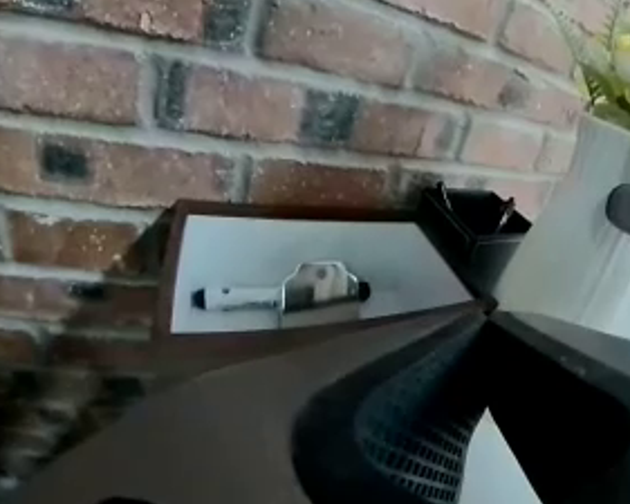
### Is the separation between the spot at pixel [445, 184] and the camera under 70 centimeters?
Yes.

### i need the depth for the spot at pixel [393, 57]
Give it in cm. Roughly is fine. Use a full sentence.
Measured from the camera, the spot at pixel [393, 57] is 22 centimeters away.

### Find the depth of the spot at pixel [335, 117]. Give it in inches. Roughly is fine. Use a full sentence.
The distance from the camera to the spot at pixel [335, 117] is 10 inches.

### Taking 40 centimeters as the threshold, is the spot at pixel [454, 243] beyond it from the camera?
No.

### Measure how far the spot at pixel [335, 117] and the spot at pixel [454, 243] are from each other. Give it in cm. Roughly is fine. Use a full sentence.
The actual distance between the spot at pixel [335, 117] and the spot at pixel [454, 243] is close to 14 centimeters.

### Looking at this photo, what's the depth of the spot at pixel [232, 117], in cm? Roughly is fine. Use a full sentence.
The distance between the lens and the spot at pixel [232, 117] is 23 centimeters.

